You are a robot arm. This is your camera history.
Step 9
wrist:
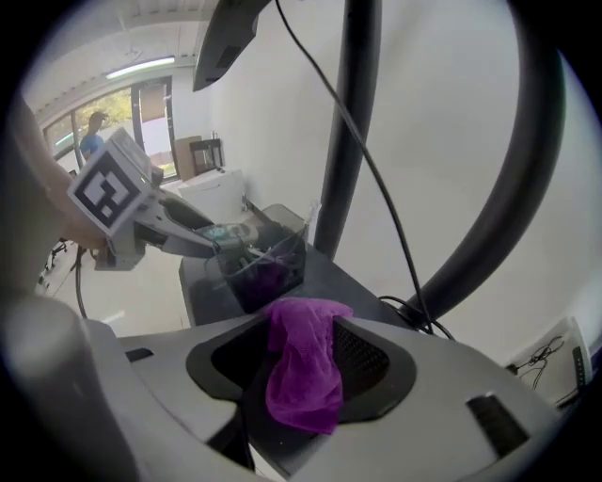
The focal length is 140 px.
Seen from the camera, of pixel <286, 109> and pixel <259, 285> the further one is pixel <286, 109>.
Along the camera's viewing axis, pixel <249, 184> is 1.434 m out.
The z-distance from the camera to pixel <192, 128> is 2.016 m.
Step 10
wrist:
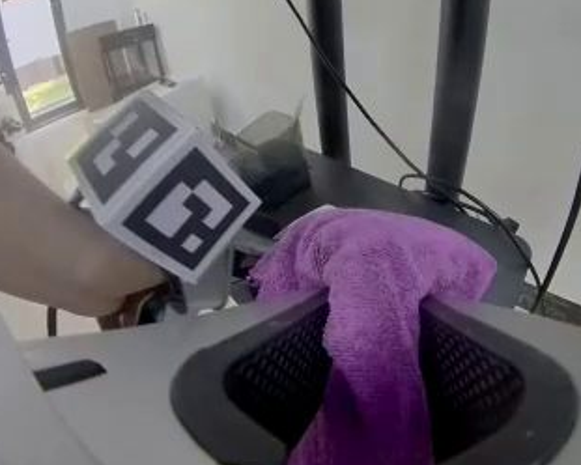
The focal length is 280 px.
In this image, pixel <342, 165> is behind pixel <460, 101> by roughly 0.201 m.
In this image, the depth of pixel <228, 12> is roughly 1.112 m.
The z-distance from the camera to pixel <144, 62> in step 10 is 2.425 m.
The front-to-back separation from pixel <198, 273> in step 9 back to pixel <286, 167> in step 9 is 0.680 m.
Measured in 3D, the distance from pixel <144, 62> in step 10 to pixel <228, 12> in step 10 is 1.814 m.
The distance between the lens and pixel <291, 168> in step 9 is 0.865 m.
